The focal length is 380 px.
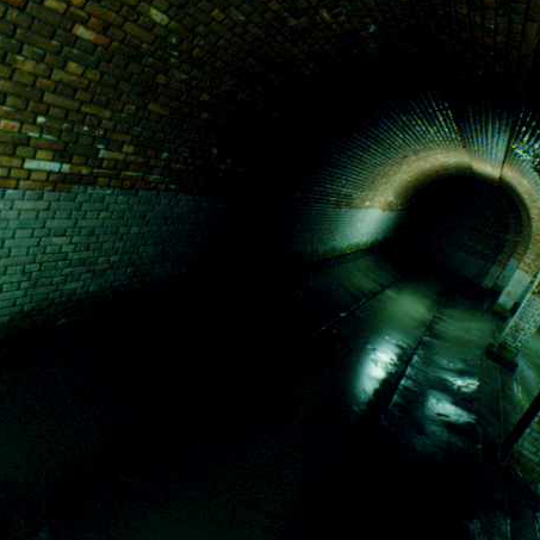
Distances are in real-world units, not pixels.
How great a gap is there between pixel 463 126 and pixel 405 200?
32.3 feet

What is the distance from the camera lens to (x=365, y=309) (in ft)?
35.6

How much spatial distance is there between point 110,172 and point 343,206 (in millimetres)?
7404

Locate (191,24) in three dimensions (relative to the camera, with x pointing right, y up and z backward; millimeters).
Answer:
(-635, 1994, -2866)

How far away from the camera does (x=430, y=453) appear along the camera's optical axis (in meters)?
5.80

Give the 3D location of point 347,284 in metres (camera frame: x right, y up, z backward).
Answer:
(2.26, -0.35, -11.56)

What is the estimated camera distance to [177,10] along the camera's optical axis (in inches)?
105

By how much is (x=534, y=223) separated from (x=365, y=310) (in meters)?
6.79

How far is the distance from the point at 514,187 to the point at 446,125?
23.3 feet

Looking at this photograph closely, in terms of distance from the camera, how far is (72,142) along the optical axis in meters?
3.05

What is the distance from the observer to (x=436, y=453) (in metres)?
5.81

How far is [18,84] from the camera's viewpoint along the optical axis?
2.45 m

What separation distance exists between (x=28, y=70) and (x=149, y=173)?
1.61m

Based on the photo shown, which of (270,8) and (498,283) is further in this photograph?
(498,283)

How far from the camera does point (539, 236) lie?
12930mm

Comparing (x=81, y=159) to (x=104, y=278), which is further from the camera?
(x=104, y=278)

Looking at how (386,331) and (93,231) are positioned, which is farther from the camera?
(386,331)

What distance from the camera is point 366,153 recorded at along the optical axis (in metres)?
8.34

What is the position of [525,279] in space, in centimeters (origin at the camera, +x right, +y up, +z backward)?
(852, -21, -1349)

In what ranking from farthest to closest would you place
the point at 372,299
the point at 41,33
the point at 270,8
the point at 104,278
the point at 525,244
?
the point at 525,244, the point at 372,299, the point at 104,278, the point at 270,8, the point at 41,33

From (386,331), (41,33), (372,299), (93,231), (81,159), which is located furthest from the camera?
(372,299)

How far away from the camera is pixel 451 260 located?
19201 mm

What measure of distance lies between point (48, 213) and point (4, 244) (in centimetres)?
43
